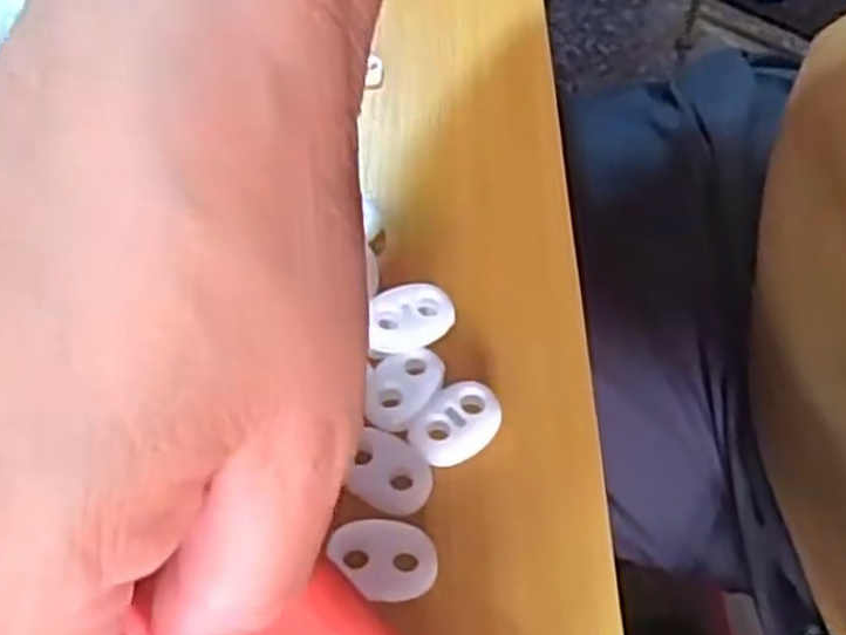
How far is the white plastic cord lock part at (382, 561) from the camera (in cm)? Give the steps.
Endpoints: (327, 557), (437, 557)
Real size: about 2.2 cm
Apparent size = 437 - 327 = 110 px
Focal length: about 870 px
Depth = focal length * real size / apparent size = 870 * 2.2 / 110 = 17.4 cm
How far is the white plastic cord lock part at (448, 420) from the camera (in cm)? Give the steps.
Endpoints: (491, 390), (424, 458)
Real size: about 2.1 cm
Apparent size = sqrt((491 - 424)^2 + (458 - 390)^2) = 95 px
Depth = focal length * real size / apparent size = 870 * 2.1 / 95 = 19.2 cm
